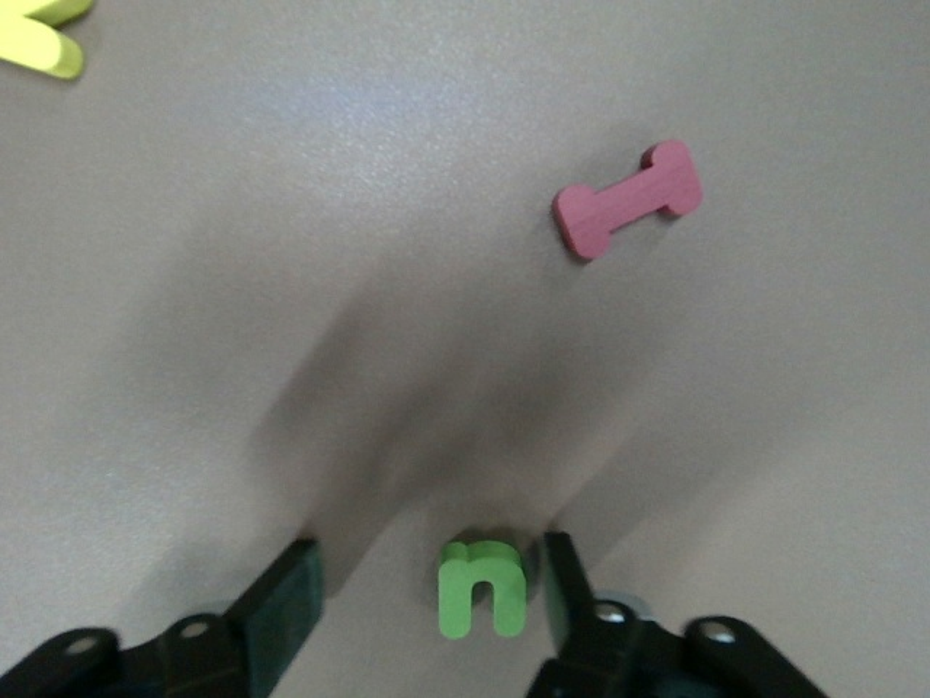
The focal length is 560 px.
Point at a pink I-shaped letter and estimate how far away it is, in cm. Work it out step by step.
Position in the image: (627, 201)
Edges: (561, 232), (695, 168)
Apparent size = √((695 − 561)² + (232 − 168)²) = 148 px
True size ≈ 3.3 cm
Distance = focal length × true size ÷ apparent size = 560 × 3.3 ÷ 148 = 12.5 cm
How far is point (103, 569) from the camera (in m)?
0.14
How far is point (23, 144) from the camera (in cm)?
12.2
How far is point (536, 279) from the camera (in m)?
0.14
